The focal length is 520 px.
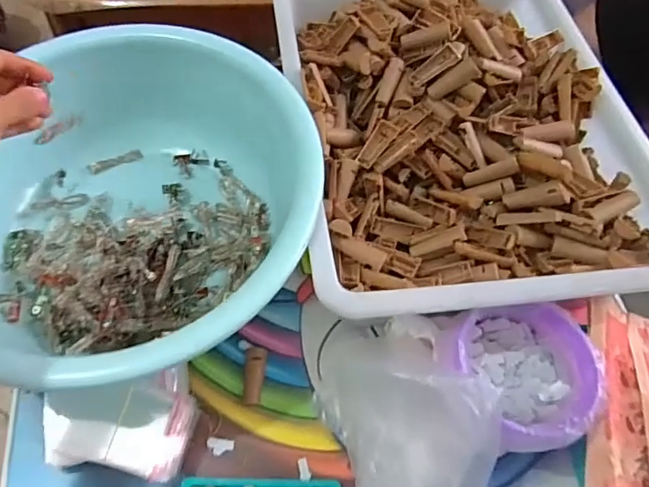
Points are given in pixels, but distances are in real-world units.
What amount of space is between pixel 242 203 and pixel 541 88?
0.328 meters

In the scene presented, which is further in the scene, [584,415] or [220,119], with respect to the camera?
[220,119]

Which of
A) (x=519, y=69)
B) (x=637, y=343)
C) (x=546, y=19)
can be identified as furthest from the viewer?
(x=546, y=19)

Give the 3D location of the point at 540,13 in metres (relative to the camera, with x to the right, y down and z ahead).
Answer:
(0.247, -0.265, 0.604)

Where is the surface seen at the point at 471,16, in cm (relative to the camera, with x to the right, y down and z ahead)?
(15.0, -23.5, 53.6)

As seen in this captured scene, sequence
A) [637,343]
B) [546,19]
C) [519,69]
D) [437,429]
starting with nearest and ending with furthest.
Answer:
[437,429] < [637,343] < [519,69] < [546,19]

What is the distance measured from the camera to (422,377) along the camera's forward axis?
1.338 feet

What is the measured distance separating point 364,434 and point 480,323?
0.466 ft

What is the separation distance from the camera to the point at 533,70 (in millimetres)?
544

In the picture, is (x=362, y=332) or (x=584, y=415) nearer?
(x=584, y=415)

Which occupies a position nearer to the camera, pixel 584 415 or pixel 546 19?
pixel 584 415

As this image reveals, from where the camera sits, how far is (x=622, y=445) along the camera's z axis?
16.97 inches

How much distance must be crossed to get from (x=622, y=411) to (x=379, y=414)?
195 mm

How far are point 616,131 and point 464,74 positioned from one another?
5.85 inches

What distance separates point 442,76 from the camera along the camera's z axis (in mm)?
516

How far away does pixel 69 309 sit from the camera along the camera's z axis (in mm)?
458

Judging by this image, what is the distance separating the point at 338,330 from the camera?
0.513 meters

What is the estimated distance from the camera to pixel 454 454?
0.395m

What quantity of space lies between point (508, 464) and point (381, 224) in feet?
0.753

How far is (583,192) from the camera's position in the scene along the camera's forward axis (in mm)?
488

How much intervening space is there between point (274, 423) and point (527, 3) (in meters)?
0.541

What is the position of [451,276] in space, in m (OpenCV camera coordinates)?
(0.106, 0.027, 0.455)

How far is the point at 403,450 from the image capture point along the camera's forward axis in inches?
16.30
